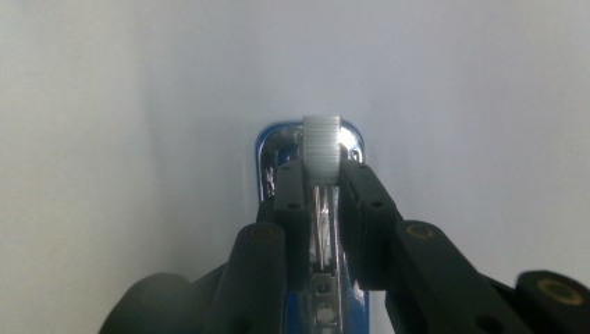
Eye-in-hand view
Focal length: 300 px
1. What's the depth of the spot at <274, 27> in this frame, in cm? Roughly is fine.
I'd say 16 cm.
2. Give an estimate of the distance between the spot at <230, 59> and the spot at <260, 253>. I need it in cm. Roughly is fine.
I'd say 13 cm.
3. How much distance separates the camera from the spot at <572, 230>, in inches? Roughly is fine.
It's 7 in away.
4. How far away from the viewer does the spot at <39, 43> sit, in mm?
163 mm, roughly.
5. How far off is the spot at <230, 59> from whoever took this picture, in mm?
Close to 165 mm.
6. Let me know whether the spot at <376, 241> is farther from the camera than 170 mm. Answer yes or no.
No.
